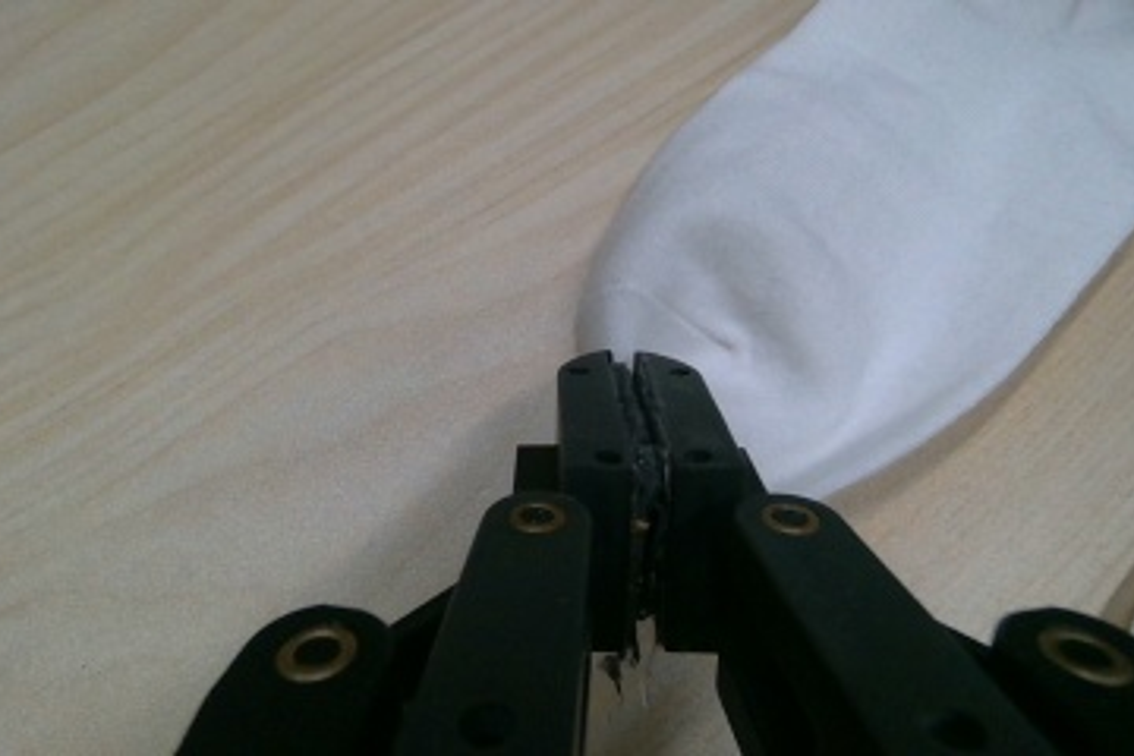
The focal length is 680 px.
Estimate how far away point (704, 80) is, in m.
0.150
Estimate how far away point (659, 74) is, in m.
0.150
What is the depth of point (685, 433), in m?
0.078
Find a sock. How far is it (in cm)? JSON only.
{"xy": [870, 225], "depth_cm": 11.6}
